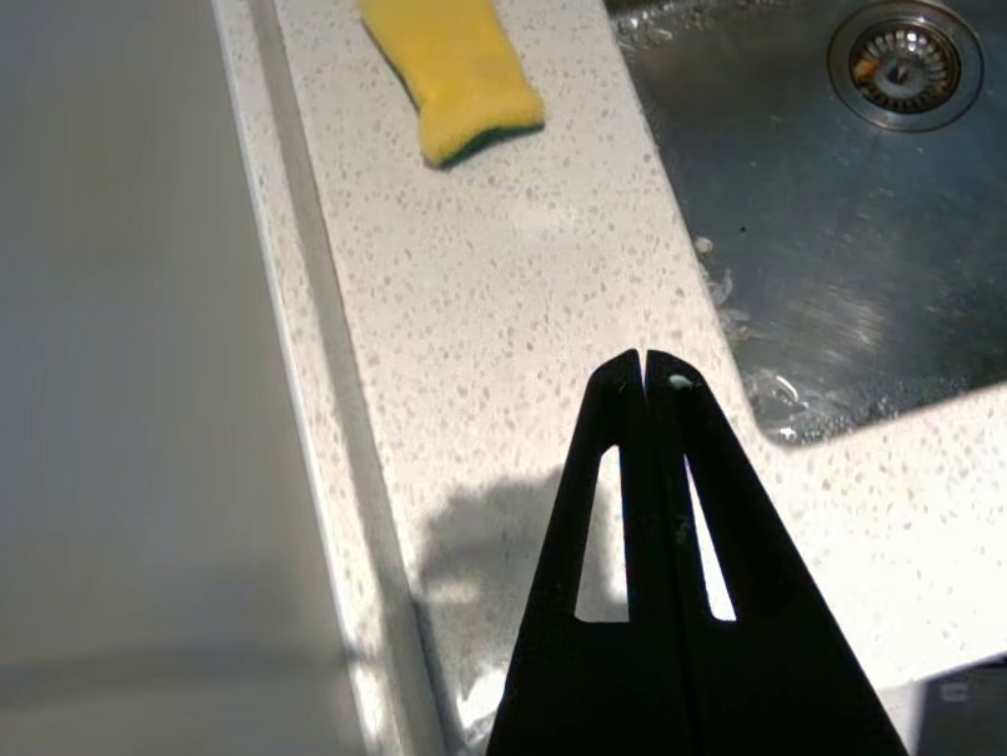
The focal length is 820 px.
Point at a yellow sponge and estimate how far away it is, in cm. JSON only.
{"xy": [431, 20], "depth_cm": 35.3}
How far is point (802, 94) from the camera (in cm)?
61.6
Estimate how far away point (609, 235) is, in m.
0.340
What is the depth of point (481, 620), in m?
0.303
